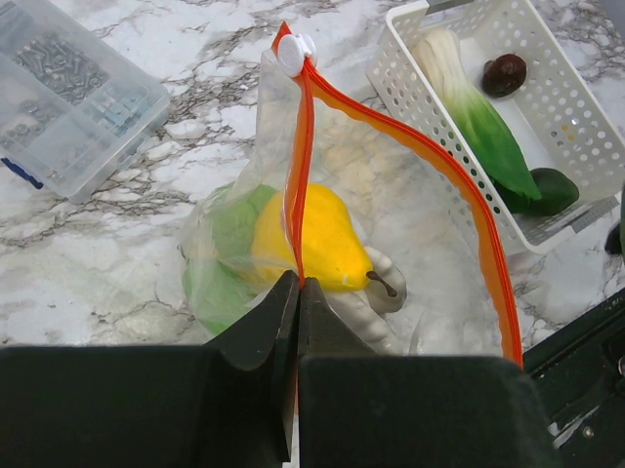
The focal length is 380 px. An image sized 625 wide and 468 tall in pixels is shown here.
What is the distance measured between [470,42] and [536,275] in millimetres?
325

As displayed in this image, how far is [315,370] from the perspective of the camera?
32 mm

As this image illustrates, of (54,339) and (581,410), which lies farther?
(581,410)

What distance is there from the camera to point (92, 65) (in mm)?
362

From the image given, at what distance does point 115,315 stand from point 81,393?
1.130ft

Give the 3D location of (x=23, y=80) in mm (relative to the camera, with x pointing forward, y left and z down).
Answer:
(353, 272, -148)

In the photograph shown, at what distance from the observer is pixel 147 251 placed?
0.353 meters

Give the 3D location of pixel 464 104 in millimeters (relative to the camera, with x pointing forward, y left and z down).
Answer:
(420, -165, -148)

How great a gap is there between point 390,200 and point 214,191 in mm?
193

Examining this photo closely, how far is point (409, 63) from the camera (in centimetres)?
38.9

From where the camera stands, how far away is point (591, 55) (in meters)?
0.596

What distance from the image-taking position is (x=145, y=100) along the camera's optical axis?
0.353 meters

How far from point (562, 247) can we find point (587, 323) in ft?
0.315

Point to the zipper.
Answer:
(415, 146)

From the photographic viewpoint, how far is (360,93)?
18.19 inches

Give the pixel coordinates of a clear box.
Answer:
[68, 88]

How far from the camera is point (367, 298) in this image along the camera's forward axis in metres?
0.261

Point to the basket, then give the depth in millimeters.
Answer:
(410, 88), 407 millimeters

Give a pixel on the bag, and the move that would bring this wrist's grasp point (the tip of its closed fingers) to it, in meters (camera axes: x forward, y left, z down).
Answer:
(420, 235), offset (0.282, -0.125, -0.022)

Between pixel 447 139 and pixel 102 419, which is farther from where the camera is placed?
pixel 447 139

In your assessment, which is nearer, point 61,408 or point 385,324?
point 61,408

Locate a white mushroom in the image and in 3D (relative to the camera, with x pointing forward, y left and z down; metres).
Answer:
[361,312], at (0.235, -0.029, 0.045)
